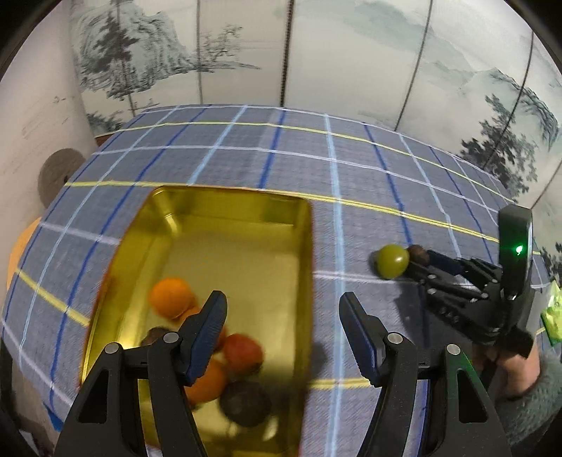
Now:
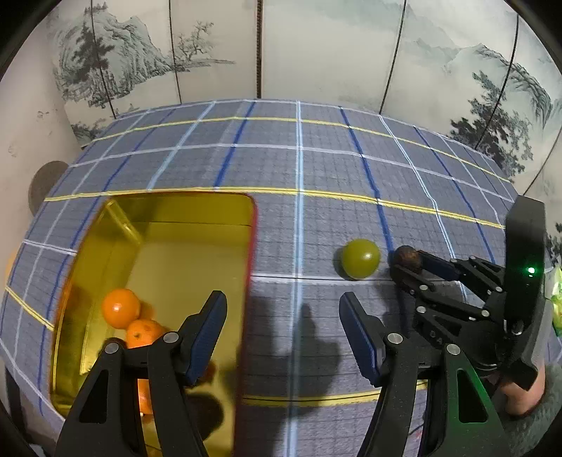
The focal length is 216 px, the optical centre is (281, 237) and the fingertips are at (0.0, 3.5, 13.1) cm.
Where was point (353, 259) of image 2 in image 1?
[387, 261]
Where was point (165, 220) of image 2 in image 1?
[207, 215]
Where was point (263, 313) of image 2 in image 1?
[314, 305]
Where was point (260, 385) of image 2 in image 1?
[316, 369]
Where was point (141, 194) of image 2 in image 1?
[188, 187]
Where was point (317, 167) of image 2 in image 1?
[349, 179]
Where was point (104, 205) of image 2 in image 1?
[150, 194]
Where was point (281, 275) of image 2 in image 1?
[326, 272]
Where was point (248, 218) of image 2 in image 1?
[295, 219]
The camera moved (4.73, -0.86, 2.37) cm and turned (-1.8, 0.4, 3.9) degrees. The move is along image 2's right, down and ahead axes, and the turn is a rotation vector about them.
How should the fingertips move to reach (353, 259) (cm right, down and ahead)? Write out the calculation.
In image 1: (387, 261)
Lens distortion: too large to triangulate
Estimated depth ≈ 17.7 cm
Right of the camera ≈ 6.2 cm
Down from the camera ≈ 1.8 cm
From the fingertips = (right, down, depth) - fingertips = (6.2, 1.8, 17.7) - (0.0, 3.5, 13.1) = (6.2, -1.7, 4.6) cm
Is that point where the fingertips would close? no
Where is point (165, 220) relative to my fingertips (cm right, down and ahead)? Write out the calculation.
In image 1: (207, 215)
Lens distortion: too large to triangulate
Estimated depth ≈ 21.7 cm
Right of the camera ≈ -13.1 cm
Down from the camera ≈ -1.9 cm
From the fingertips = (right, down, depth) - fingertips = (-13.1, -1.9, 21.7) - (0.0, 3.5, 13.1) = (-13.1, -5.4, 8.6) cm
Is that point where the fingertips would close? no
